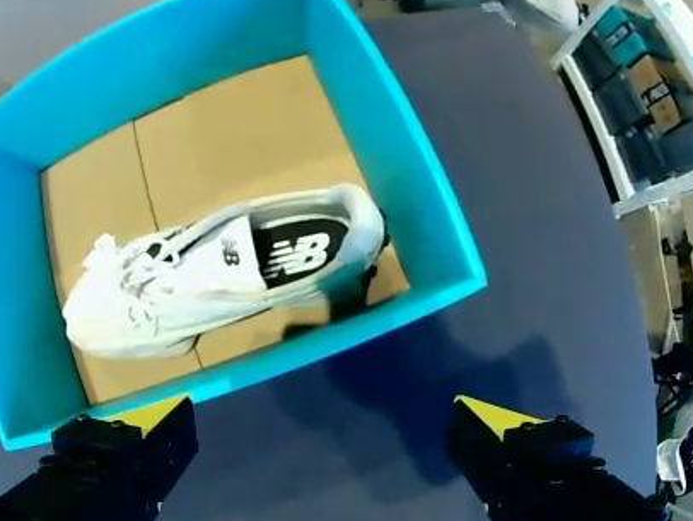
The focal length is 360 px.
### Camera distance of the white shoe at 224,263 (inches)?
Approx. 8.9 in

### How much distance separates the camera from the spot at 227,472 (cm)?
Approx. 29.7 cm

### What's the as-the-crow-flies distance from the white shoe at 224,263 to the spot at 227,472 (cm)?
Approx. 22.2 cm

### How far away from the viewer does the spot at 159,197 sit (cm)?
Approx. 32.4 cm

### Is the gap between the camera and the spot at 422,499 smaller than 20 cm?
No

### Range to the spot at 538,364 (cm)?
Approx. 34.2 cm

